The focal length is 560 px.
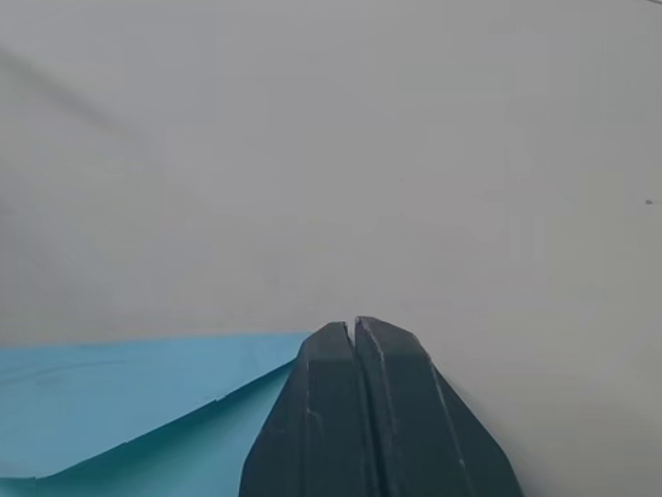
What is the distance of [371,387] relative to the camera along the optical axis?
0.232ft

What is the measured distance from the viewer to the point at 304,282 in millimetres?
116

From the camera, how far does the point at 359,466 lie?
0.197ft

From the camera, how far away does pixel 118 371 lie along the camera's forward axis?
10.4 centimetres

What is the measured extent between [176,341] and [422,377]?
5.7 centimetres

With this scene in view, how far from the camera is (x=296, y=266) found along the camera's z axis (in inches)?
4.69

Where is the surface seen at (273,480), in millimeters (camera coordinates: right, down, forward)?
(-6, 26, 60)

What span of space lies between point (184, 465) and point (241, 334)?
0.091 ft

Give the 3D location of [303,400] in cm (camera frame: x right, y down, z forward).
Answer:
(-0.3, 1.9, 6.8)

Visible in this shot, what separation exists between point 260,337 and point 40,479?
4.6 centimetres

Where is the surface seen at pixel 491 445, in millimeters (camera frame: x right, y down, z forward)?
(19, 23, 65)

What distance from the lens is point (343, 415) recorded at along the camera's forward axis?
2.59 inches

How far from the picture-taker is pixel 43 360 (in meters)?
0.107

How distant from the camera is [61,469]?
0.090 meters

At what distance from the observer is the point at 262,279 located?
0.117 m

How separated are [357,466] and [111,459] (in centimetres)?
5.2
